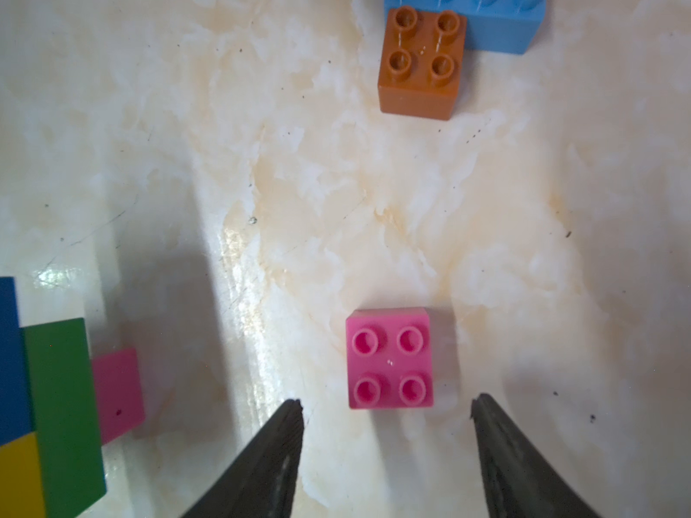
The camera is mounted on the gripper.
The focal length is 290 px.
**Question:** Estimate how far the pink brick @ (389,359) lies from the brown brick @ (423,63) in the physical scene. (Unit: m) Round it.
**Answer:** 0.11

**Question:** the pink brick @ (389,359), width
(Unit: m) Round it.
**Answer:** 0.03

